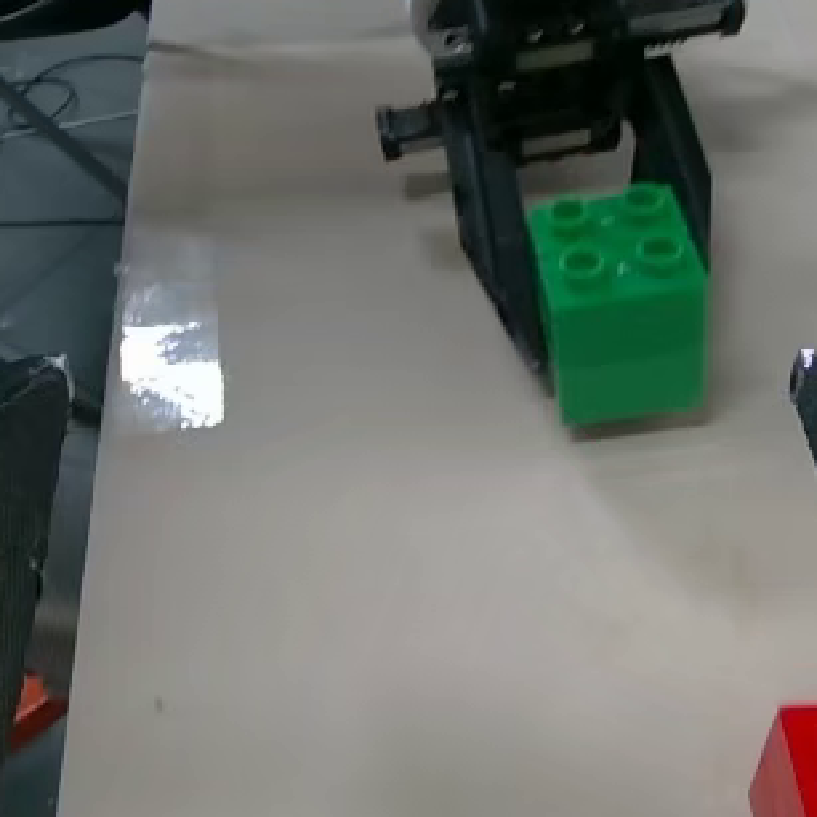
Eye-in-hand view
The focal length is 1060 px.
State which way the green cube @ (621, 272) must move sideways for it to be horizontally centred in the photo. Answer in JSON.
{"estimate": "left"}
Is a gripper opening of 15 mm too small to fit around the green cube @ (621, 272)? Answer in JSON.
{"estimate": true}
